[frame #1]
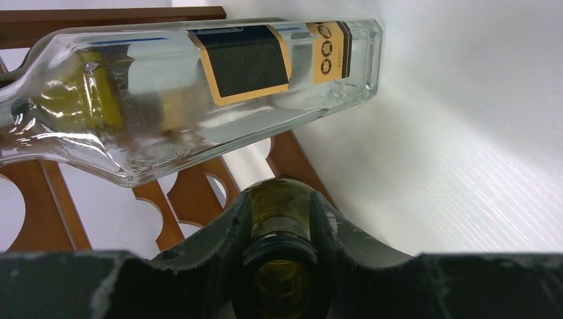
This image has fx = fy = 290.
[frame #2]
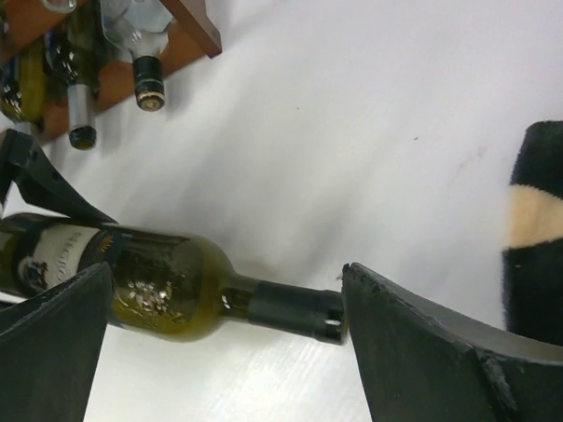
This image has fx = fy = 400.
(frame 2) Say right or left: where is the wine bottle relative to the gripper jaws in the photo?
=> Left.
